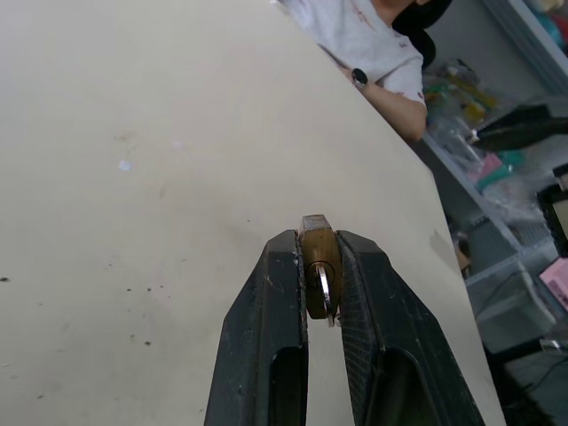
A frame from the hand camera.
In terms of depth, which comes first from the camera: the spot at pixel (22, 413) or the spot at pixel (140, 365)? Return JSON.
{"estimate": "spot at pixel (22, 413)"}
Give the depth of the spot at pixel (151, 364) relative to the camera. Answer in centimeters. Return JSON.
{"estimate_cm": 11}
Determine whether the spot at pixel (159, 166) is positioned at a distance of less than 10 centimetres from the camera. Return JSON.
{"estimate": false}
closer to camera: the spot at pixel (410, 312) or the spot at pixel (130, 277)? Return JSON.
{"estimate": "spot at pixel (410, 312)"}
